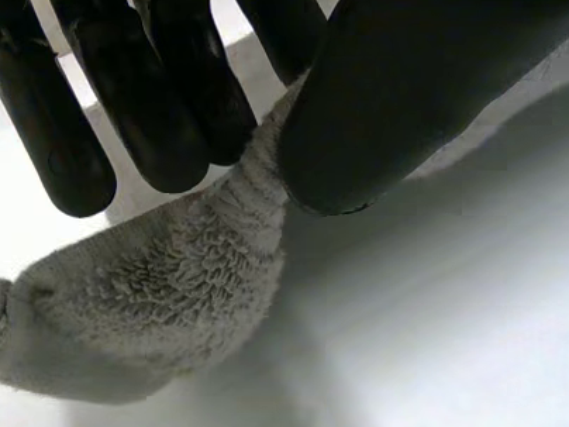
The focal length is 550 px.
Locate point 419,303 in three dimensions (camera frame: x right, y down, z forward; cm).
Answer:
(5.0, 3.4, 21.2)

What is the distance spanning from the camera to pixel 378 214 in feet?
0.846

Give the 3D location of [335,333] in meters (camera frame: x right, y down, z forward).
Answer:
(0.019, 0.045, 0.211)

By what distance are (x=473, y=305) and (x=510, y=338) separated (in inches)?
0.72

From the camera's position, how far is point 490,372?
0.604 feet

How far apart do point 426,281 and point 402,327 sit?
0.024 metres

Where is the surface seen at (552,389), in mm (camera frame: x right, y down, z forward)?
(81, 53, 175)

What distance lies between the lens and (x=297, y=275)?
9.49 inches

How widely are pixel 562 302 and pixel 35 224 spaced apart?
0.950 ft

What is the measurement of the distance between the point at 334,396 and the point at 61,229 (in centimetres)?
21.0

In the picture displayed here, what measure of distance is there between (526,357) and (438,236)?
0.214ft

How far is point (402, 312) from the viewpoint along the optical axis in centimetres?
21.1

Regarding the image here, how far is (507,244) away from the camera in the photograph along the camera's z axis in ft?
0.737

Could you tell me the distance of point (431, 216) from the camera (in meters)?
0.248

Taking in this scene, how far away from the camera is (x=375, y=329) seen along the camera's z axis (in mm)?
209

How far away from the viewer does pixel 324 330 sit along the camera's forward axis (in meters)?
0.214

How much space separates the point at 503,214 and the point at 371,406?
103mm

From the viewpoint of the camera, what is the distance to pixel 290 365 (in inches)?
8.08

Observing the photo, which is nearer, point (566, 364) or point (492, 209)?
point (566, 364)
